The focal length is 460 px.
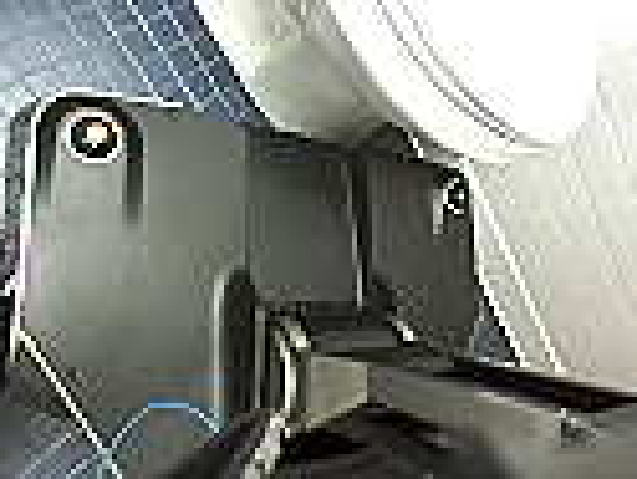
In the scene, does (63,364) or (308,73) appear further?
(308,73)

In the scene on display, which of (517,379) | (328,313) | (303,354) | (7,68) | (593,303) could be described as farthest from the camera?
(593,303)

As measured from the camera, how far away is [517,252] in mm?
1093

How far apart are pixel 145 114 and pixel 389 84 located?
27.8cm

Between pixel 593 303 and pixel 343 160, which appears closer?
pixel 343 160

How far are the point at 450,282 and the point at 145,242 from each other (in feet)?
1.53

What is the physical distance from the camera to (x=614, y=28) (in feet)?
2.23

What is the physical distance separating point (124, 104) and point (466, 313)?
0.57 metres

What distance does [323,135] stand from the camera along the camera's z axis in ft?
2.79

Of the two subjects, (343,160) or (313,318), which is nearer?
(313,318)

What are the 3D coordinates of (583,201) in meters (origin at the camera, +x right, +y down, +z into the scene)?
(0.518, -0.075, 0.883)

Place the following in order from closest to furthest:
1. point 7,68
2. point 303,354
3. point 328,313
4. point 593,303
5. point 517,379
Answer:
1. point 517,379
2. point 303,354
3. point 328,313
4. point 7,68
5. point 593,303

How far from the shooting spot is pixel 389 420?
40.0 centimetres

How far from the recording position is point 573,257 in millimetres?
978

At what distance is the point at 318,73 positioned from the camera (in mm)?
733

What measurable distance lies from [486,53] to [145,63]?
0.55 metres

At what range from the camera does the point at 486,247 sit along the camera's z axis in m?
1.14

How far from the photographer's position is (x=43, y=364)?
16.38 inches

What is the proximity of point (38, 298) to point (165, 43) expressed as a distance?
1.753 ft

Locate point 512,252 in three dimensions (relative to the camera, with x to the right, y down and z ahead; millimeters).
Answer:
(472, 31, 1104)

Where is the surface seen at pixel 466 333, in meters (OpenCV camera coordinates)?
(0.238, 0.152, 0.728)

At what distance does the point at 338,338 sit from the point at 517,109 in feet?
1.12

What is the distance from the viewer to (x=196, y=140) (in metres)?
0.53
